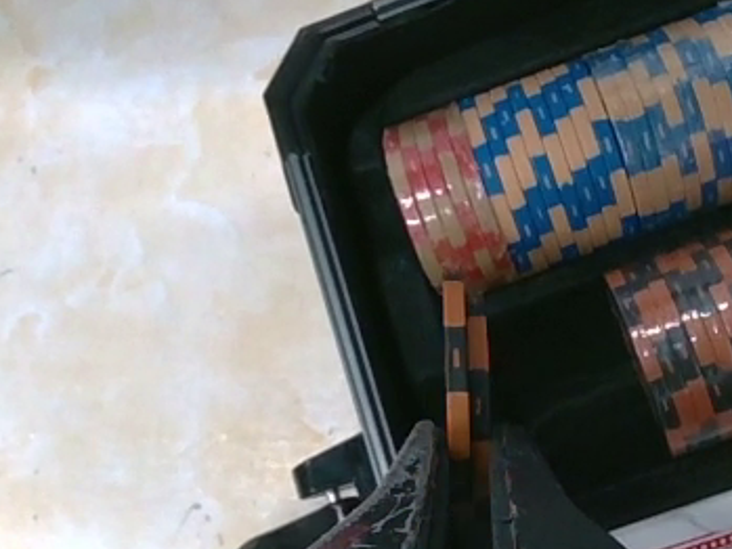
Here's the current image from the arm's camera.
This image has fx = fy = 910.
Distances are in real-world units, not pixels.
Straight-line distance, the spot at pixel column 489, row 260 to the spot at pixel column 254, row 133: 3.6 inches.
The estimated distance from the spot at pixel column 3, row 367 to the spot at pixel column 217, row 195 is 2.8 inches.
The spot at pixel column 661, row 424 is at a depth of 6.4 inches.
